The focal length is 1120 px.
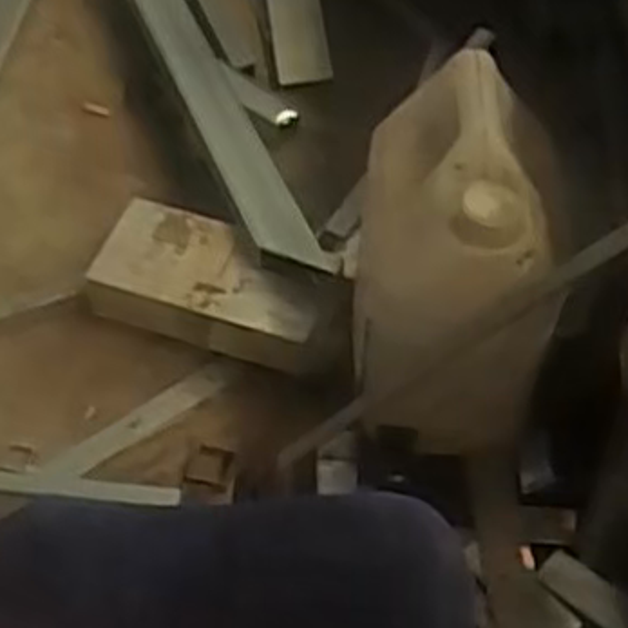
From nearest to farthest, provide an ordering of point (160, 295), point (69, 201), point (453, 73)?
point (453, 73)
point (160, 295)
point (69, 201)

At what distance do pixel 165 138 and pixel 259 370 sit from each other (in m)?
0.308

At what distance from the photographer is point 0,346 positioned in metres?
1.146

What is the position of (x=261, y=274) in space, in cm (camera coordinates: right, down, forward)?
(-5.1, -3.8, 109.8)

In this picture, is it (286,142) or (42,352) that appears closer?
(42,352)

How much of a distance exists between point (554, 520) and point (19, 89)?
799 millimetres

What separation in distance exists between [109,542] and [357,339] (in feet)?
1.807

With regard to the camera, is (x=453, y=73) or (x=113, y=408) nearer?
(x=453, y=73)

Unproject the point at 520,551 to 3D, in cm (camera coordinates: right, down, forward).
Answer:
(18.9, 21.7, 100.0)

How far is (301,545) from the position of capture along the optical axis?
1.683ft

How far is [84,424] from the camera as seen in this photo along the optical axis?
1.093m

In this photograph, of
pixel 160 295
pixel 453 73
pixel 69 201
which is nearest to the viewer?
pixel 453 73

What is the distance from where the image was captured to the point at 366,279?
991 millimetres

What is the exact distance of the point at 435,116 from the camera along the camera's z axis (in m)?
0.951

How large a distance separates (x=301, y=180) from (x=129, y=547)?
0.802 metres

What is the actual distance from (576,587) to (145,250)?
0.517 meters

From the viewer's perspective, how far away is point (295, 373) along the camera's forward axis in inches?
42.81

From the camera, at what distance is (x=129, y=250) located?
110.0 cm

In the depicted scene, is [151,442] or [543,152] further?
[151,442]

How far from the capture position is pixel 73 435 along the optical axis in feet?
3.574

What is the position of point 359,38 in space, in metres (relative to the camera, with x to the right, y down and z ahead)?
(0.059, -0.353, 1.483)

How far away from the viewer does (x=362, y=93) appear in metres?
1.276

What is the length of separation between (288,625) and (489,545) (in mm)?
544
